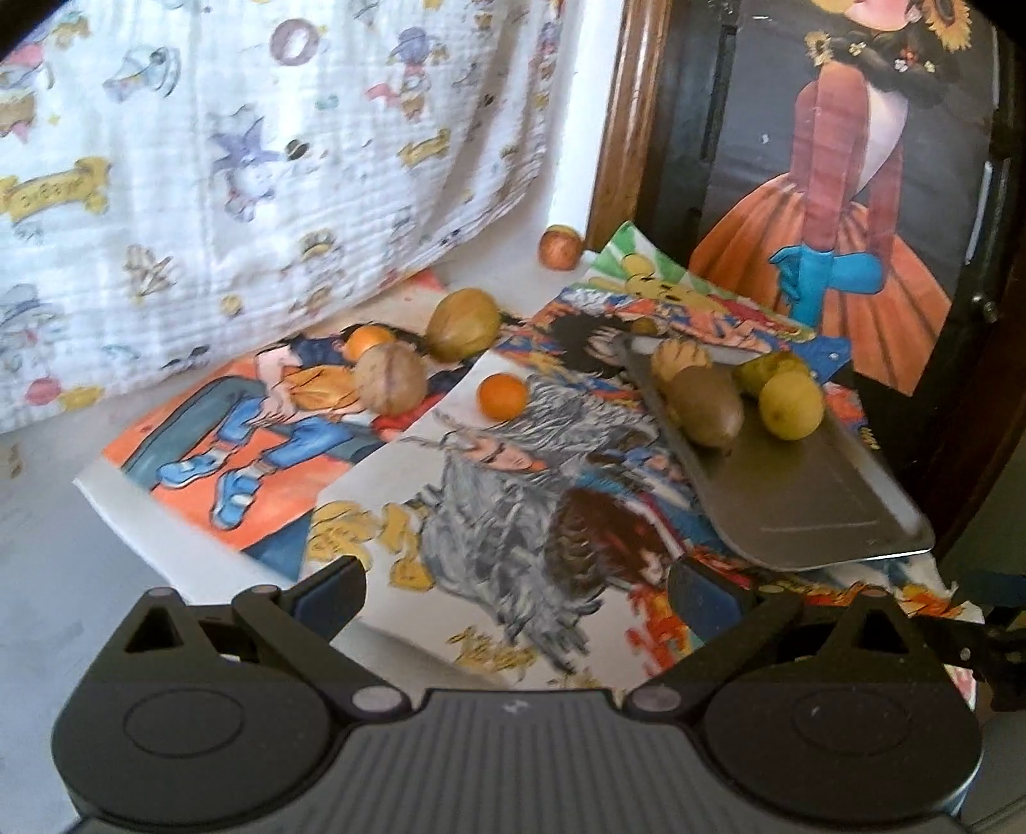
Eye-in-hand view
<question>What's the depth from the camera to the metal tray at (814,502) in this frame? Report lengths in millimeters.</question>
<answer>~283mm</answer>
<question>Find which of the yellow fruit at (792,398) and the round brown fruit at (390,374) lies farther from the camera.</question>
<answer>the yellow fruit</answer>
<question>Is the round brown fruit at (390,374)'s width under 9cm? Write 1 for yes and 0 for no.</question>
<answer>1</answer>
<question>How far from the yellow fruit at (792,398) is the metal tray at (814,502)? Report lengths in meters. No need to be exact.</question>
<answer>~0.09m</answer>
